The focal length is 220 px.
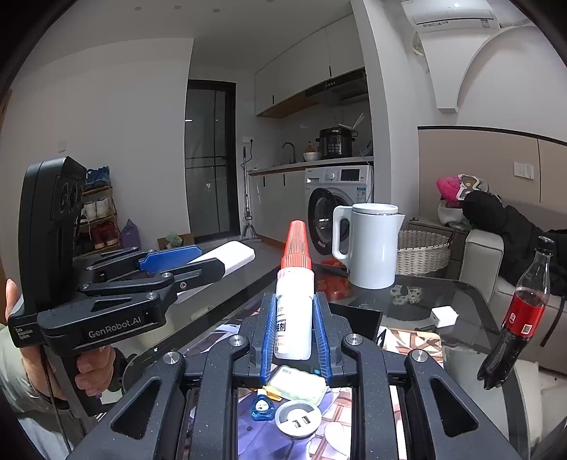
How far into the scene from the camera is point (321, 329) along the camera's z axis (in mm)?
92

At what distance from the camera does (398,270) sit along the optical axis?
0.987 metres

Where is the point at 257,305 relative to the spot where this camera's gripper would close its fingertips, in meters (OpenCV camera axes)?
(-0.089, 0.111, 0.381)

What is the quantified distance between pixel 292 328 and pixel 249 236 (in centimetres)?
277.3

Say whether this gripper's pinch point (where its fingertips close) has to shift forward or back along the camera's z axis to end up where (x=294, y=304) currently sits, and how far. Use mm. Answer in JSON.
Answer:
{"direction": "back", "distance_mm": 18}

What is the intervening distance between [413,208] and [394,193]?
366 mm

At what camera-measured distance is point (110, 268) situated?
133 millimetres

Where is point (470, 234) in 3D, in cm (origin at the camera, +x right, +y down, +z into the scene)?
(84.6, -5.4, 78.2)

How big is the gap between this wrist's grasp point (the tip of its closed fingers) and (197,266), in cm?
7.4

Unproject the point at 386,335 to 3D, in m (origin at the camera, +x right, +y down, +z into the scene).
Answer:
(0.185, 0.179, 0.377)

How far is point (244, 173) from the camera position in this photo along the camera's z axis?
2.663 m

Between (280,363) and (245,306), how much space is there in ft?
0.751

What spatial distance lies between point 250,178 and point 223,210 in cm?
54.6

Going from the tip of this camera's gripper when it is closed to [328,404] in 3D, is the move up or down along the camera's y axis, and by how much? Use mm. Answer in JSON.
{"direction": "down", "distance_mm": 187}

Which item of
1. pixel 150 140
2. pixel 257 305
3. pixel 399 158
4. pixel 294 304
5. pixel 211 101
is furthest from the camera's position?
pixel 211 101

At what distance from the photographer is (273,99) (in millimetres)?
2181

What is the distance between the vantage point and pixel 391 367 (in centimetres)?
6.7

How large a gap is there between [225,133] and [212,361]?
290.4 centimetres

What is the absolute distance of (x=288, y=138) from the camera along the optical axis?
2699mm

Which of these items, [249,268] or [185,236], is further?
[249,268]

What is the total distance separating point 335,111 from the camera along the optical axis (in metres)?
2.006

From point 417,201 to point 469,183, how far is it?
1.671 feet

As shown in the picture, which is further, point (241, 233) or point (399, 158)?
point (241, 233)

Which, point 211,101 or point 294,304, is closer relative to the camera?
point 294,304

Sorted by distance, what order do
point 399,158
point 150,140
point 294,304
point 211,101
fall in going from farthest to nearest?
point 211,101
point 150,140
point 399,158
point 294,304

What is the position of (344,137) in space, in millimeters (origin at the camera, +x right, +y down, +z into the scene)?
(409, -862, 1545)

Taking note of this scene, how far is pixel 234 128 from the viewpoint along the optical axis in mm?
2441
